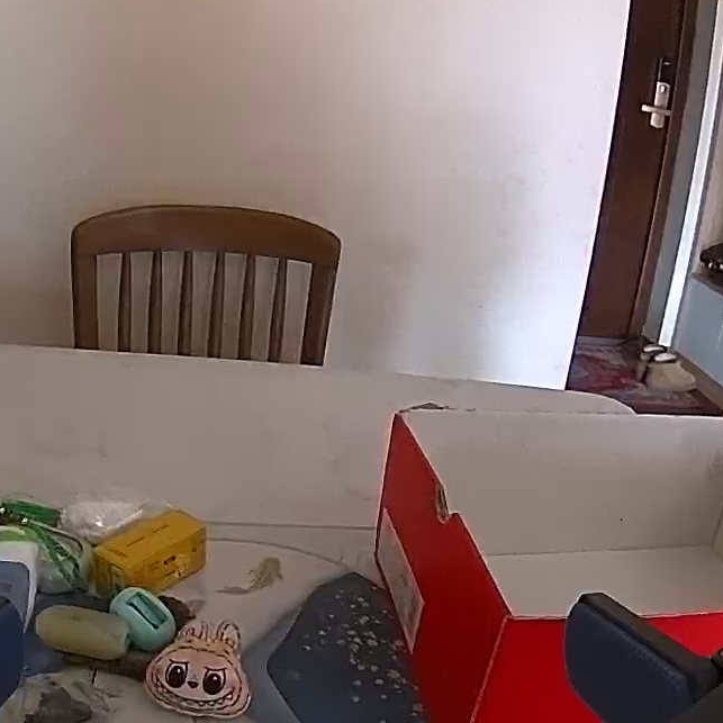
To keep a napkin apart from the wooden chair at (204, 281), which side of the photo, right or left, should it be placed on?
right
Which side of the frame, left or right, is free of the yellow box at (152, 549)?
right
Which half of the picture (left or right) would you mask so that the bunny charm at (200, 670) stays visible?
right
